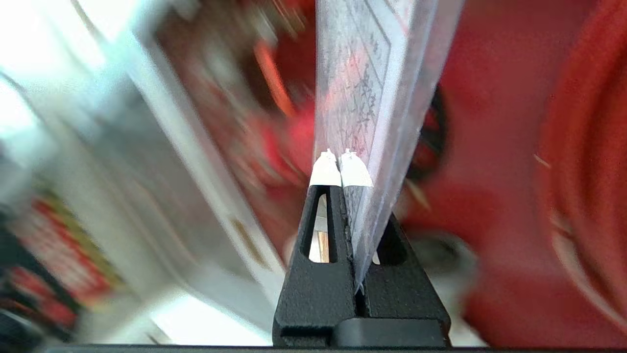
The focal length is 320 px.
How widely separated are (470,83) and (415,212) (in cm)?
19.4

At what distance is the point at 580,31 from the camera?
0.247m

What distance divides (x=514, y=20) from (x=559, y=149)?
0.382 feet

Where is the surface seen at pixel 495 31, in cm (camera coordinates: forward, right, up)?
(28.1, 16.0, 13.0)

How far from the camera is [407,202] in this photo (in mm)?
447

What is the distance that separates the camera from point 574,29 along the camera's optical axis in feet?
0.818

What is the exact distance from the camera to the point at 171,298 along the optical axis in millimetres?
1232

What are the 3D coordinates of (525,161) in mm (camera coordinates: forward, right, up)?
(322, 214, 15)

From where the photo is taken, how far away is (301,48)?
339mm

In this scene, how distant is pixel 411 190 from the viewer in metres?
0.432

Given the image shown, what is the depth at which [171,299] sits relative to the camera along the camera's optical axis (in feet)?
4.047

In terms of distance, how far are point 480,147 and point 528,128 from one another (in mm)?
51

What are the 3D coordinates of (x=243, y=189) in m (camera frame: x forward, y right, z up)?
(0.468, -0.108, -0.020)

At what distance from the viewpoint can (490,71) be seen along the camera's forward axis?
0.302 metres

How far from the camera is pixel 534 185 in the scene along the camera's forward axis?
328 millimetres
